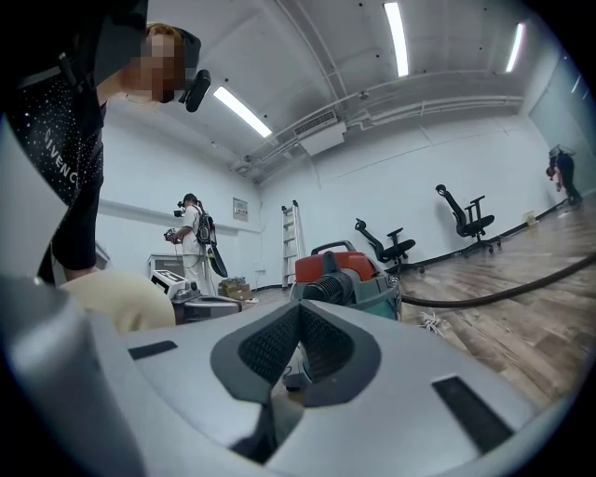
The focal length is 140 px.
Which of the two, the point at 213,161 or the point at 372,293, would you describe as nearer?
the point at 372,293

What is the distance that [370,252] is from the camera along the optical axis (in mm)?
2572

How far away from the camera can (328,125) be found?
8.180 ft

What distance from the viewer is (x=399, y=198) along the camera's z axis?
7.843 feet

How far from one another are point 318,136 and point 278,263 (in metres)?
3.147

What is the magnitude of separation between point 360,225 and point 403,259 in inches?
38.67

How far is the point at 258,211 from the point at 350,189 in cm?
262.9

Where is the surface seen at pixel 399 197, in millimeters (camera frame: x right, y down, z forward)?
(1959, -747, 2393)

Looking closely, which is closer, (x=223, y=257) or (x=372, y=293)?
(x=372, y=293)

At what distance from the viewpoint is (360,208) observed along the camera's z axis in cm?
275.4

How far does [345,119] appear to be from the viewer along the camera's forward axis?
2.452 metres

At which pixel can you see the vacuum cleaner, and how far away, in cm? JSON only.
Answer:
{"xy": [349, 279], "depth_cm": 28.8}

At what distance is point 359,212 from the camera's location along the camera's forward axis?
9.034ft

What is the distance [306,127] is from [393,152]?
1961 mm

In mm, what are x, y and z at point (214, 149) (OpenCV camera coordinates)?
(-2020, -2053, 2741)

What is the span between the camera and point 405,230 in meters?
2.288

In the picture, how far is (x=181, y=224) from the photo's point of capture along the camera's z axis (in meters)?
2.129

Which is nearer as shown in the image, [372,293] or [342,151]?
[372,293]
